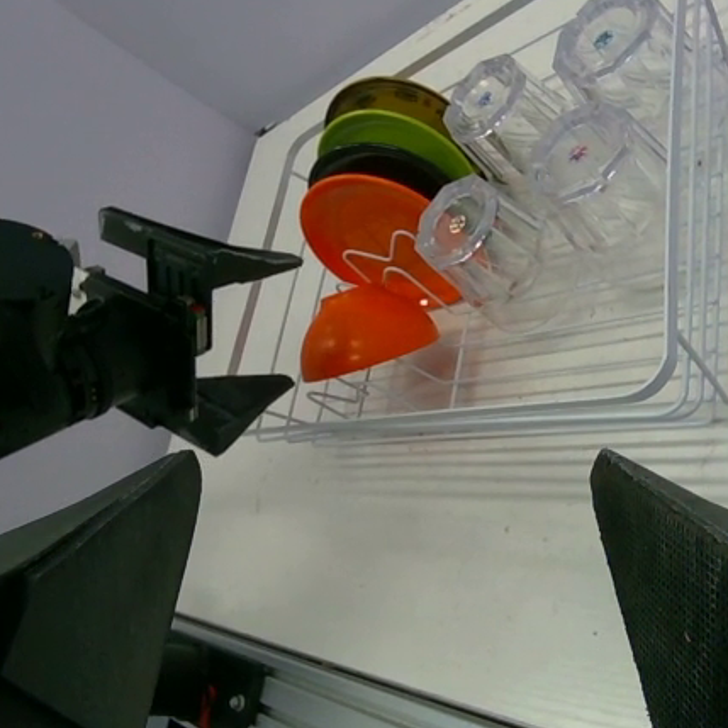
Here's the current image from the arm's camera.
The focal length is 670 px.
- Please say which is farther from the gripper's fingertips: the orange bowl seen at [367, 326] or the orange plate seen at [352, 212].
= orange plate
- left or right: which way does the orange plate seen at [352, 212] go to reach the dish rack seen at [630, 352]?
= right
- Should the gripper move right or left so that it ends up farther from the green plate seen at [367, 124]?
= right
